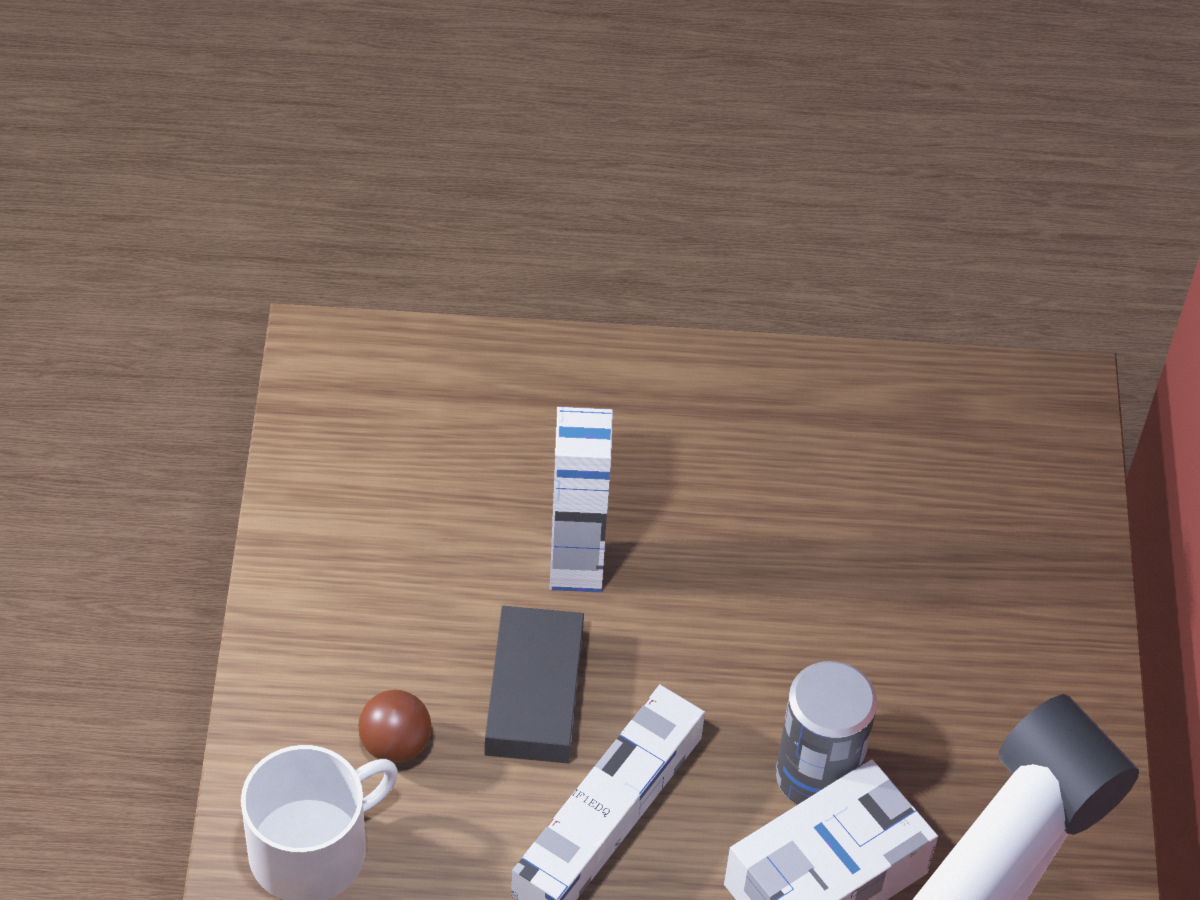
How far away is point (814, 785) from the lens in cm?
212.9

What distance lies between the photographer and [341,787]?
2114 millimetres

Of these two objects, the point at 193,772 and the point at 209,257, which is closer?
the point at 193,772

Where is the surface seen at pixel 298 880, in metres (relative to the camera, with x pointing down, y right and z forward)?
(0.320, -0.224, 2.070)

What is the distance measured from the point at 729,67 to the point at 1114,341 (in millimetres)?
659

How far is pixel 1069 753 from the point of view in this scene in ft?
5.706

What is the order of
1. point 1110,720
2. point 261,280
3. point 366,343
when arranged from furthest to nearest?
point 261,280, point 366,343, point 1110,720

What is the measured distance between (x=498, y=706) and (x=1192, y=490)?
0.617 m

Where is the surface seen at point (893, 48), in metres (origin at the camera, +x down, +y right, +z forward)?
(-0.548, 0.401, 3.804)

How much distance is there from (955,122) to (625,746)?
1779 millimetres

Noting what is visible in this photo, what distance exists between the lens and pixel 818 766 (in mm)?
2105

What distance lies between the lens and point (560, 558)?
7.338 ft

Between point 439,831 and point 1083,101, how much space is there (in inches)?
76.78

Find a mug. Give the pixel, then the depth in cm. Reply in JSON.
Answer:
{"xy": [309, 820], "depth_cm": 213.8}

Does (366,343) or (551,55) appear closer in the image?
(366,343)

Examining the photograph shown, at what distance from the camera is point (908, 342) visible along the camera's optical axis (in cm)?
244.2

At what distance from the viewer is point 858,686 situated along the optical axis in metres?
2.089

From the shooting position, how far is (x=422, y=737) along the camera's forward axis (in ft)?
7.039
